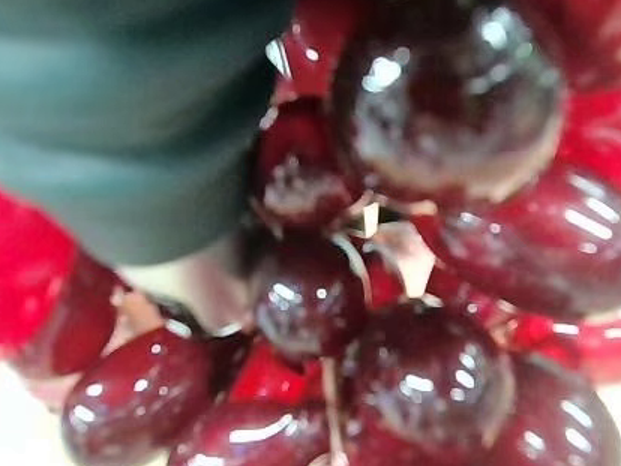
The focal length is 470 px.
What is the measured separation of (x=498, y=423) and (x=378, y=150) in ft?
0.162

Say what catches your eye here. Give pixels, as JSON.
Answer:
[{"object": "red grapes", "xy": [450, 289]}]

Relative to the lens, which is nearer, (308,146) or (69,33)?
(69,33)

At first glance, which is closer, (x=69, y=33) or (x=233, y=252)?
(x=69, y=33)

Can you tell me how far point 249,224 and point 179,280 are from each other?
14mm

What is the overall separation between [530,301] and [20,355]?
86 millimetres

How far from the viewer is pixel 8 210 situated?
0.072 m

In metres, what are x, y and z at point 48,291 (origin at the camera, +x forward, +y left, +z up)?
(0.079, 0.042, -0.009)

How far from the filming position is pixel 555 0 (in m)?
0.056

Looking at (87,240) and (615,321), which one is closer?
(87,240)

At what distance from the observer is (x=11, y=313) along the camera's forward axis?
2.98 inches

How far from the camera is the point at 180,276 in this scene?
0.073 m

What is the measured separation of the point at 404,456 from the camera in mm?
77

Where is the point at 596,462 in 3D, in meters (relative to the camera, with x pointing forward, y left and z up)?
(0.079, -0.049, -0.039)

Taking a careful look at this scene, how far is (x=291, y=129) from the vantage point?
74mm

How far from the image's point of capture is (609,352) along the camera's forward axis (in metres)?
0.093

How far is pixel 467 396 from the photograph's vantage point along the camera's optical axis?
7.2cm
